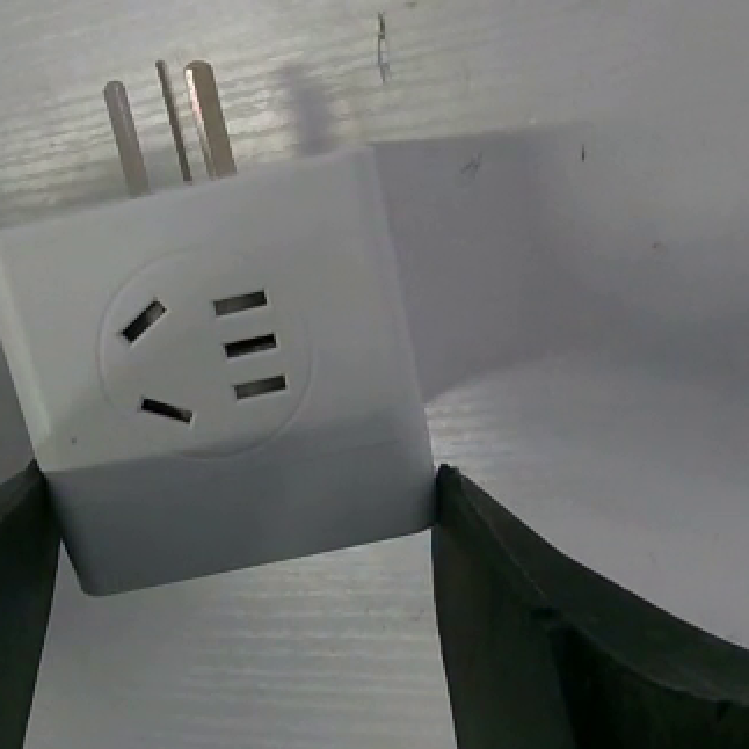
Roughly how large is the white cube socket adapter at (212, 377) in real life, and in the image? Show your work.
Physical size ≈ 5.6 cm
Opposite edges: (26, 418), (407, 335)
Size in the image = √((407 − 26)² + (418 − 335)²) = 390 px
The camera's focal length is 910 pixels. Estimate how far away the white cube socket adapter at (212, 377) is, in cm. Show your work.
Depth = focal length × physical size / size in the image = 910 × 5.6 / 390 = 13.1 cm
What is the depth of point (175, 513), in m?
0.136
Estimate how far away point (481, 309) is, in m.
0.178
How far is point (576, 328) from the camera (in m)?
0.172
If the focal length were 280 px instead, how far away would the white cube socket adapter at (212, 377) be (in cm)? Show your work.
Depth = focal length × physical size / size in the image = 280 × 5.6 / 390 = 4.0 cm
